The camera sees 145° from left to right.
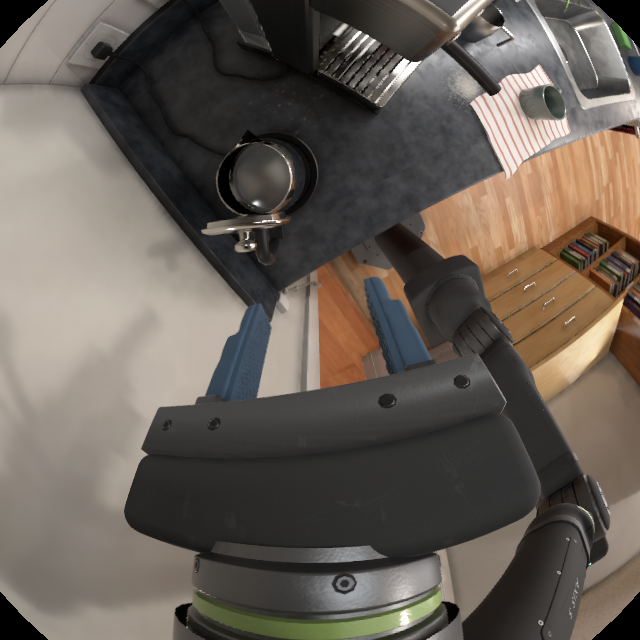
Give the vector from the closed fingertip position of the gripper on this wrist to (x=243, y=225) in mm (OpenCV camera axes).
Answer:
(-67, -77, 59)

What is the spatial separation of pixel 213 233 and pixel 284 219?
70mm

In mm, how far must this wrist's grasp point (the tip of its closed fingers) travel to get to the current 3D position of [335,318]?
1351

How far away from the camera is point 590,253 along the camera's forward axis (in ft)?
3.375

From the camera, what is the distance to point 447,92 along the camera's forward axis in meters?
0.291

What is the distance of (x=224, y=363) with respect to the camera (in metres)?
0.111

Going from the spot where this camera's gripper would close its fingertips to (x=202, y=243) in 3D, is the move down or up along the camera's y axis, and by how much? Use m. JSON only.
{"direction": "up", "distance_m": 0.112}

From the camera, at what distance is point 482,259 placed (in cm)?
143.2

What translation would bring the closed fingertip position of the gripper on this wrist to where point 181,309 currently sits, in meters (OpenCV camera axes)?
(-0.170, -0.004, 0.130)

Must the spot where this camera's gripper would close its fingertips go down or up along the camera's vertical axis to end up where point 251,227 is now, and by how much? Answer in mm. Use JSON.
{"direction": "up", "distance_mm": 75}

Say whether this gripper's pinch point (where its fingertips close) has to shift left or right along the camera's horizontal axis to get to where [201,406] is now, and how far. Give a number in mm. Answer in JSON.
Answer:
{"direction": "left", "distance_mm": 36}

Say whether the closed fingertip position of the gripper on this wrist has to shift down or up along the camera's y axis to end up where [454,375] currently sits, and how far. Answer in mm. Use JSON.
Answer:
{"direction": "down", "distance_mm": 24}

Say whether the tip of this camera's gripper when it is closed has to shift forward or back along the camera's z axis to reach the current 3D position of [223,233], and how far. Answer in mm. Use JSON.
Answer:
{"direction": "forward", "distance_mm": 68}

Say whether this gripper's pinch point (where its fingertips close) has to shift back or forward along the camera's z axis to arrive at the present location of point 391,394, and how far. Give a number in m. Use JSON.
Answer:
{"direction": "back", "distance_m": 0.093}

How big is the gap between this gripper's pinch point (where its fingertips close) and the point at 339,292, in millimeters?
1262

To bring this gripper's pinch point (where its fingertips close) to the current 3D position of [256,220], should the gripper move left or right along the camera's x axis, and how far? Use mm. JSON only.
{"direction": "left", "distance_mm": 55}

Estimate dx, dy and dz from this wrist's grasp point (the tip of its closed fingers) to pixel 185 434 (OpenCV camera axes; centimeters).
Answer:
(-3.9, 4.5, -8.9)

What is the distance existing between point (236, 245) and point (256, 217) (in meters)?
0.036

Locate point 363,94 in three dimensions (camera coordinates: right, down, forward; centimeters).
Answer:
(6.8, -35.2, 28.0)

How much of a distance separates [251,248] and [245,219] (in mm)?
31
